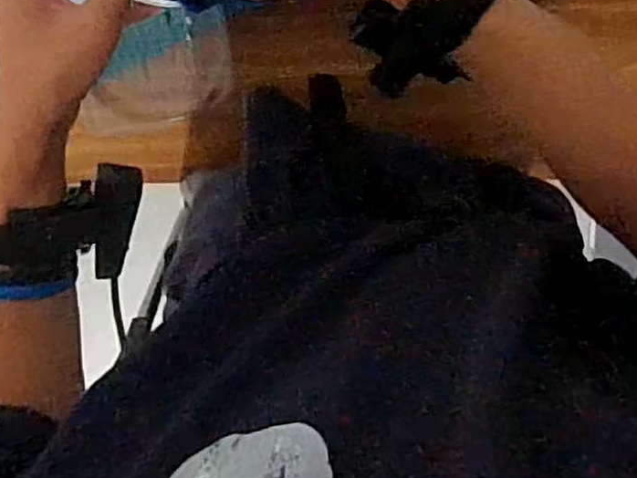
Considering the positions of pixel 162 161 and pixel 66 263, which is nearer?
pixel 66 263

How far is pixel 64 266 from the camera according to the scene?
44.9 centimetres

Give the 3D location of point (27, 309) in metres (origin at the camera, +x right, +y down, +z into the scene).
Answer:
(-0.179, 0.040, 0.444)

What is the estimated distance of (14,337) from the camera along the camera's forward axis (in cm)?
44.3

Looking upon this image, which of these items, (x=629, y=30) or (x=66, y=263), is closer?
(x=66, y=263)

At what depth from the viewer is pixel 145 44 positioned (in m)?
0.714

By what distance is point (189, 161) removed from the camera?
0.767 metres

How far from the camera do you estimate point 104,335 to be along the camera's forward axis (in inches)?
19.10

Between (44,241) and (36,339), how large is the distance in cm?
6.4

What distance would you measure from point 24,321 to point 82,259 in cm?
4.9

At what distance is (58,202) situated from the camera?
429mm

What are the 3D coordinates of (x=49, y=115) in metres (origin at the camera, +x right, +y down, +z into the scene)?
(-0.151, -0.070, 0.383)

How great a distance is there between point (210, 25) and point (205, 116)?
9.9cm

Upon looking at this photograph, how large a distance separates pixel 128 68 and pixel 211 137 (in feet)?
0.377

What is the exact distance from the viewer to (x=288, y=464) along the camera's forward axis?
28.0 cm

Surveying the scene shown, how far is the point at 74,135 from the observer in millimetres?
732

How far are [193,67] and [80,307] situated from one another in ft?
1.133

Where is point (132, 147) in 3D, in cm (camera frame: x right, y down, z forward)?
(-20.2, -10.2, 74.8)

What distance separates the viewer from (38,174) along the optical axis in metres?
0.400

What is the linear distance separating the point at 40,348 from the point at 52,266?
0.053m
